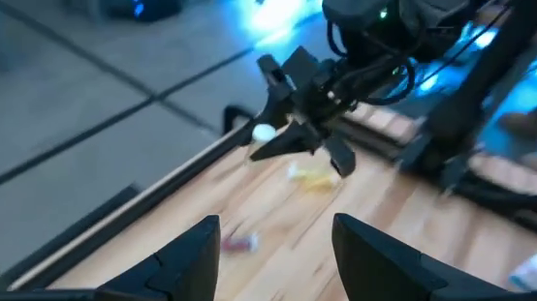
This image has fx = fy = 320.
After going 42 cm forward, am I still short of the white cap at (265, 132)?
No.
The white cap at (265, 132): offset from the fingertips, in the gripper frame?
1.0 cm to the right, 2.7 cm down and 28.1 cm forward.
